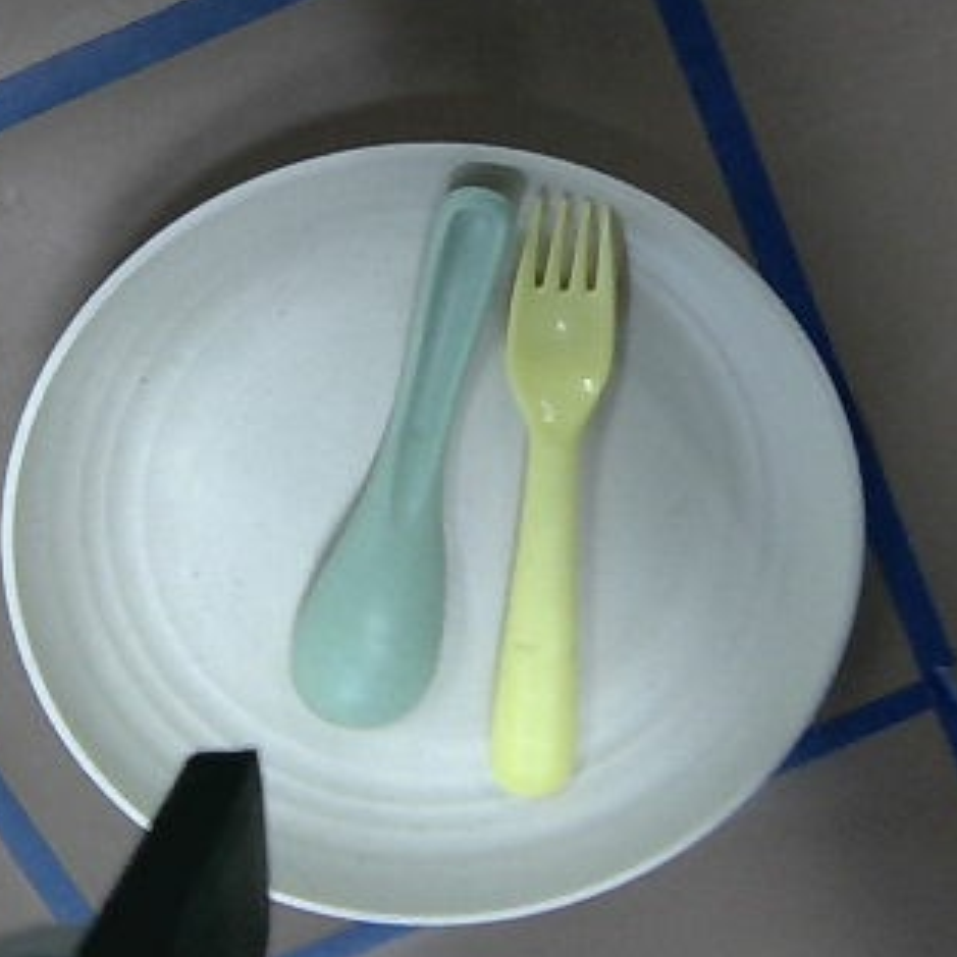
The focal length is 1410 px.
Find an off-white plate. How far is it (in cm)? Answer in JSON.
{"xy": [206, 417], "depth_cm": 31.2}
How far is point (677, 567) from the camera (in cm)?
34.1
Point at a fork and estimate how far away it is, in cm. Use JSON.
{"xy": [564, 279], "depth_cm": 30.4}
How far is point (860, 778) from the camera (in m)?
0.37
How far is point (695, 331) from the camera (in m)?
0.32
